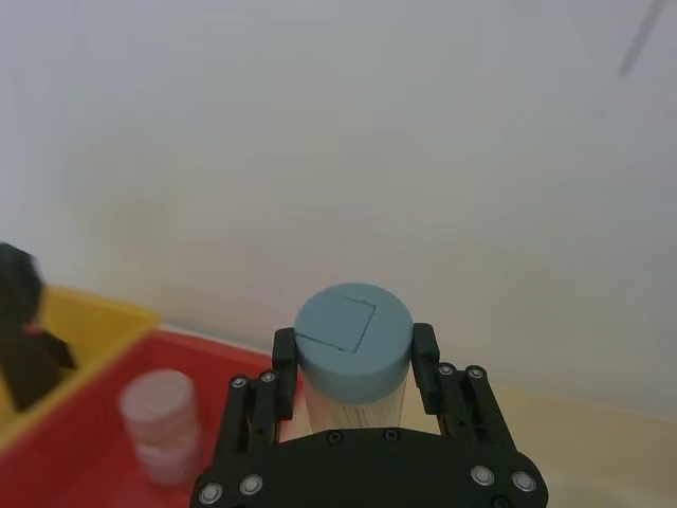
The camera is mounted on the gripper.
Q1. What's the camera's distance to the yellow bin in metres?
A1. Its depth is about 0.438 m.

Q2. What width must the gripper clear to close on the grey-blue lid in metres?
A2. Maybe 0.044 m.

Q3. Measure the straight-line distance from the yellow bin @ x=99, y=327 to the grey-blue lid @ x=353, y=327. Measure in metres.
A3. Just about 0.380 m.

